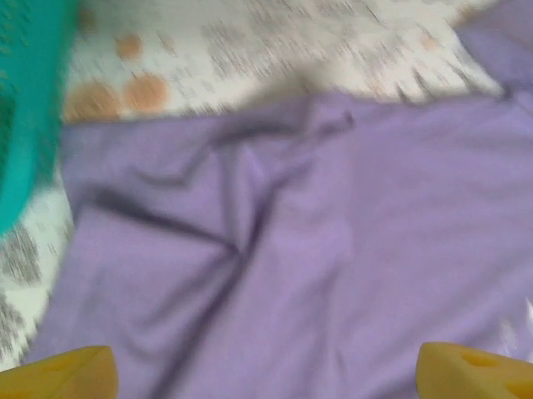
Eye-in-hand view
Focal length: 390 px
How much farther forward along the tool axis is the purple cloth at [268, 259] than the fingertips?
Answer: 0.179 m
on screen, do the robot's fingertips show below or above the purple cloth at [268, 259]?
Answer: below
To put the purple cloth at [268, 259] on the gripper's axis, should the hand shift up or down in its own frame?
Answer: down
